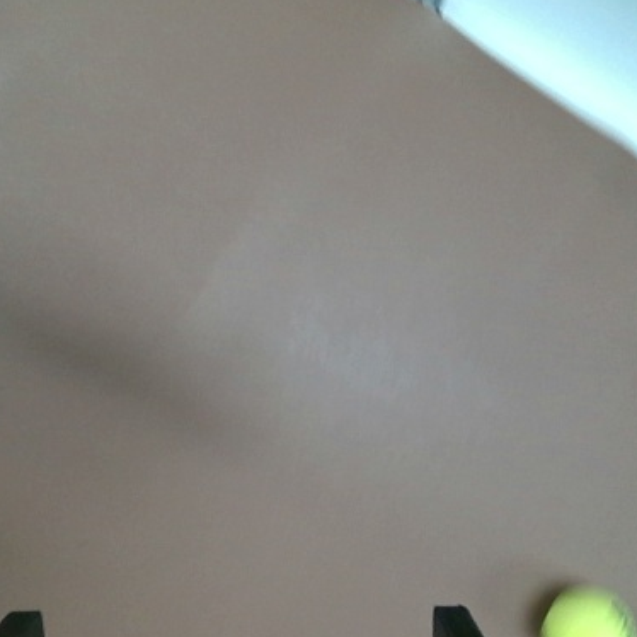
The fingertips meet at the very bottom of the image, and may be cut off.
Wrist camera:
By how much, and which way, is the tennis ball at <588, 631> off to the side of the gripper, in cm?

My estimate is 24.5 cm right.

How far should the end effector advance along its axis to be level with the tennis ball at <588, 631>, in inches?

Around 12.3 in forward.

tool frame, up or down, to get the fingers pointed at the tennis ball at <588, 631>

It's down in the gripper's frame.

